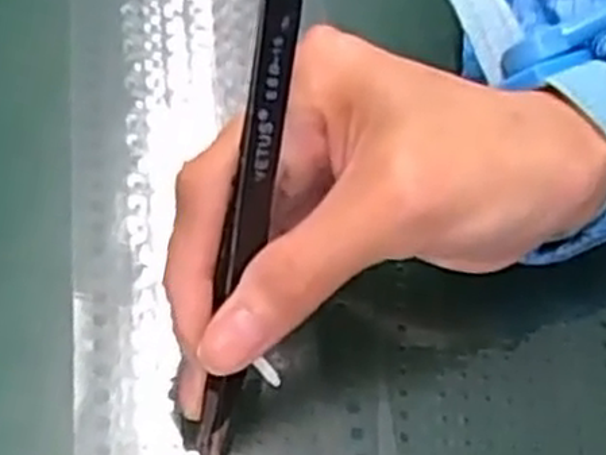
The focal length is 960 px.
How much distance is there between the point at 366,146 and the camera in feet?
0.68

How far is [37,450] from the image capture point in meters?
0.23

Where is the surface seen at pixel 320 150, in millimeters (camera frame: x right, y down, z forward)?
(4, -17, 209)

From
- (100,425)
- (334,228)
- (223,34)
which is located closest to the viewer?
(334,228)

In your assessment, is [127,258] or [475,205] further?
[127,258]

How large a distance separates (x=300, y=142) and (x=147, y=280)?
7.4cm

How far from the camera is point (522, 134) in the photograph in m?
0.21

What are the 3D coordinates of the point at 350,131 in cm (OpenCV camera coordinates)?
(1.0, -2.0, 20.7)

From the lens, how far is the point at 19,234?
0.855 ft

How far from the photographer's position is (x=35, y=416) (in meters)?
0.24

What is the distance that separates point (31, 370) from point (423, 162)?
0.12 metres

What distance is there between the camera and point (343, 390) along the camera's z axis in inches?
10.88

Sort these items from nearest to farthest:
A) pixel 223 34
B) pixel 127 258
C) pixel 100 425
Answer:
pixel 100 425, pixel 127 258, pixel 223 34

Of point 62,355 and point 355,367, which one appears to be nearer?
point 62,355

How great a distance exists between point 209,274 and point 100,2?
0.13 m

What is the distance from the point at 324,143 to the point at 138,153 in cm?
8.7

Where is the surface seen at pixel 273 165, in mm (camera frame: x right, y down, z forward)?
(-6, -13, 205)

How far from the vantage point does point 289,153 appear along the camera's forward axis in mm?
208

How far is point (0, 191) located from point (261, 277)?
0.328 ft

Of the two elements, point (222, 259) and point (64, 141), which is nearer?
point (222, 259)

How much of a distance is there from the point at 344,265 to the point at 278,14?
54 millimetres

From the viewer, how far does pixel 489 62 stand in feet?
0.81

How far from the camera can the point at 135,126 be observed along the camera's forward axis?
28.2 cm
